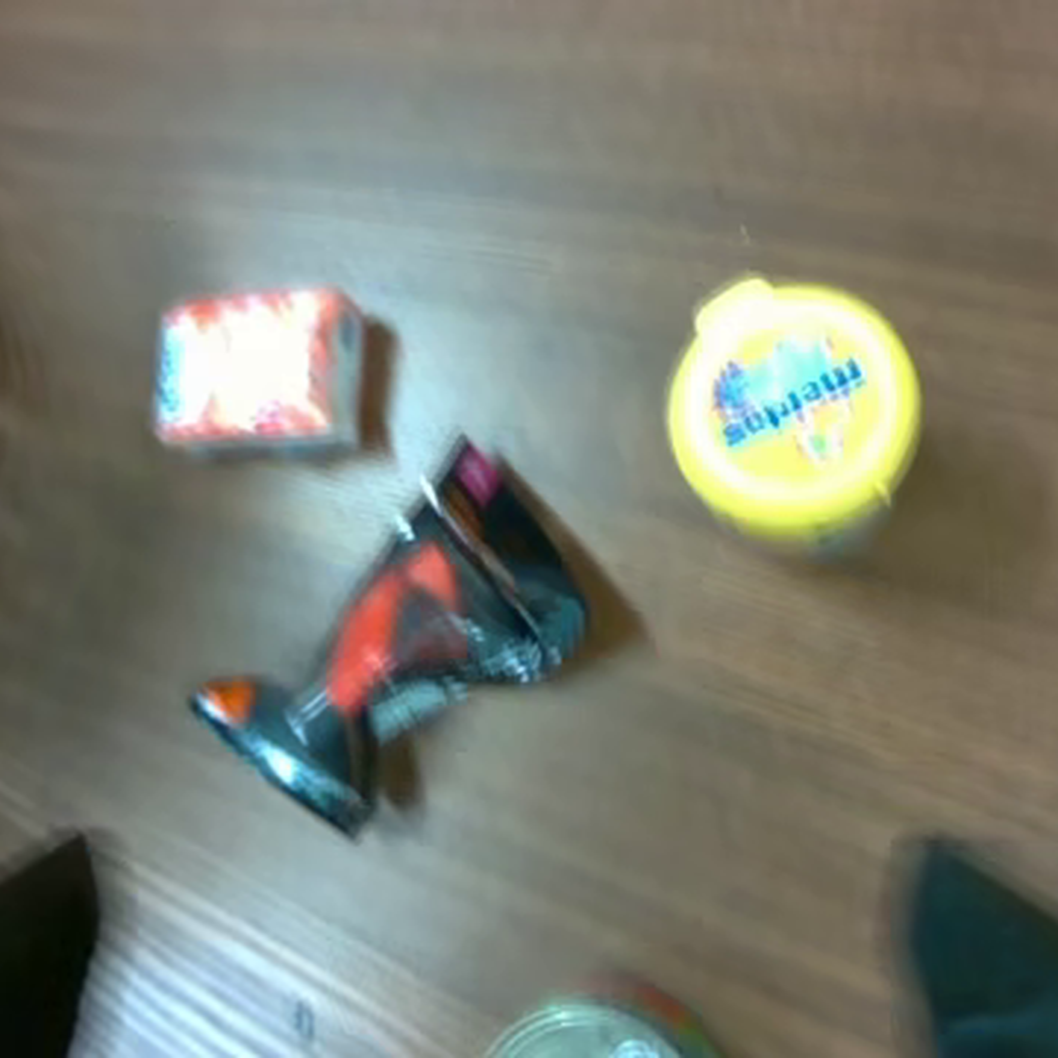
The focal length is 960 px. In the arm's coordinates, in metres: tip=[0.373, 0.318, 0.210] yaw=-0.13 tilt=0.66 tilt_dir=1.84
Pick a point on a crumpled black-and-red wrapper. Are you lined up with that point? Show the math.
Crumpled black-and-red wrapper: at (398, 636)
Spot straight below the gripper: (710, 750)
Offset right in the image ≈ -0.095 m
Offset up in the image ≈ 0.036 m
Image right, in the arm's axes = (cos(yaw), sin(yaw)) = (cos(-0.13), sin(-0.13)) = (0.992, -0.130)
Image up, in the arm's axes = (-sin(yaw), cos(yaw)) = (0.130, 0.992)
Move = offset right × image right + offset up × image up = -0.095 × (0.992, -0.130) + 0.036 × (0.130, 0.992) = (-0.090, 0.048) m
Goal = tip + move = (0.373, 0.318) + (-0.090, 0.048) = (0.283, 0.366) m
Length of the move = √((-0.090)² + 0.048²) = 0.102 m
Lined up (within 0.02 m)? 0.102 ≥ 0.02, so no
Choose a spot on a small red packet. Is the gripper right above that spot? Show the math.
Small red packet: at (257, 371)
Spot straight below the gripper: (710, 750)
Offset right in the image ≈ -0.150 m
Offset up in the image ≈ 0.129 m
Image right, in the arm's axes = (cos(yaw), sin(yaw)) = (cos(-0.13), sin(-0.13)) = (0.992, -0.130)
Image up, in the arm's axes = (-sin(yaw), cos(yaw)) = (0.130, 0.992)
Move = offset right × image right + offset up × image up = -0.150 × (0.992, -0.130) + 0.129 × (0.130, 0.992) = (-0.132, 0.147) m
Goal = tip + move = (0.373, 0.318) + (-0.132, 0.147) = (0.241, 0.465) m
Length of the move = √((-0.132)² + 0.147²) = 0.198 m
Lined up (within 0.02 m)? 0.198 ≥ 0.02, so no
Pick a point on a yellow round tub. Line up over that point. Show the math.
Yellow round tub: at (794, 409)
Spot straight below the gripper: (710, 750)
Offset right in the image ≈ 0.030 m
Offset up in the image ≈ 0.082 m
Image right, in the arm's axes = (cos(yaw), sin(yaw)) = (cos(-0.13), sin(-0.13)) = (0.992, -0.130)
Image up, in the arm's axes = (-sin(yaw), cos(yaw)) = (0.130, 0.992)
Move = offset right × image right + offset up × image up = 0.030 × (0.992, -0.130) + 0.082 × (0.130, 0.992) = (0.040, 0.077) m
Goal = tip + move = (0.373, 0.318) + (0.040, 0.077) = (0.413, 0.395) m
Length of the move = √(0.040² + 0.077²) = 0.087 m
Lined up to begin with (within 0.02 m)? 0.087 ≥ 0.02, so no
